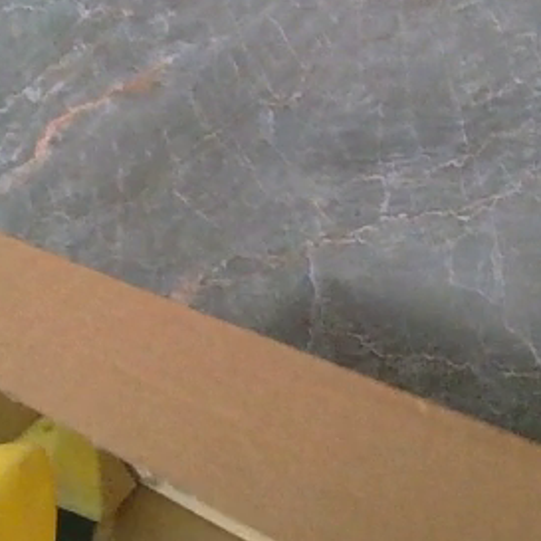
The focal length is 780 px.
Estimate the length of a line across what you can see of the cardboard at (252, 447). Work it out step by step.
Real size ≈ 4.0 cm
Edge pixels: (222, 519), (294, 351)
Size in pixels = √((294 − 222)² + (519 − 351)²) = 183 px
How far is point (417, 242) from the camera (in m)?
0.275
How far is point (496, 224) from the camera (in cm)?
26.3
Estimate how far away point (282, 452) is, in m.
0.157
